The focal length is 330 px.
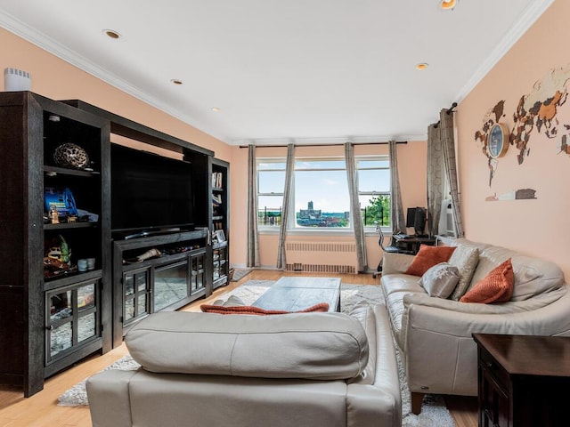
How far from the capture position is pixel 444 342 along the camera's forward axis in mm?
1809

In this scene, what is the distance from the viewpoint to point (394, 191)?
606 cm

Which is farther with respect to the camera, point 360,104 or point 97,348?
point 360,104

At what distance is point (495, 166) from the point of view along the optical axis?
10.0ft

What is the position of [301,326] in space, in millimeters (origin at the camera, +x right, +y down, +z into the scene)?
(47, 322, 938)

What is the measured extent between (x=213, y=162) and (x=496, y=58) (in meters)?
3.47

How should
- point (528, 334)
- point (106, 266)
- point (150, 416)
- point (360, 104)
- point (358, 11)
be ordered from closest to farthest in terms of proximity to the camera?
point (150, 416) < point (528, 334) < point (358, 11) < point (106, 266) < point (360, 104)

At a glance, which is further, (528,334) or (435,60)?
(435,60)

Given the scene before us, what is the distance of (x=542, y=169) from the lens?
227cm

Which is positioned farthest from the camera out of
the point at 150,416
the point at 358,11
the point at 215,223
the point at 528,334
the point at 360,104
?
the point at 215,223

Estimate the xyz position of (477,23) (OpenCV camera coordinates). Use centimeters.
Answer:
(145, -143, 250)

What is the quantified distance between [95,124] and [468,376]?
314 centimetres

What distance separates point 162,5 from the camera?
2.30 meters

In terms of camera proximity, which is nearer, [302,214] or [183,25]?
[183,25]

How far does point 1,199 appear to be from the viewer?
7.07 feet

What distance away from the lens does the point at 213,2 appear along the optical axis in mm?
2264

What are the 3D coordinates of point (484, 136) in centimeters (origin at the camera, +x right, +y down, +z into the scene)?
(199, -77, 329)

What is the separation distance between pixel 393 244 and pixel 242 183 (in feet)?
10.2

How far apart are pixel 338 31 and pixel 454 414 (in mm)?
2746

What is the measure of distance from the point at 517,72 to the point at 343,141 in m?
3.77

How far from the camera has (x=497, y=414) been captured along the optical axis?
1434mm

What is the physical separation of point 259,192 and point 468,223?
4062 mm

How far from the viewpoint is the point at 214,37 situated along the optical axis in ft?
8.93
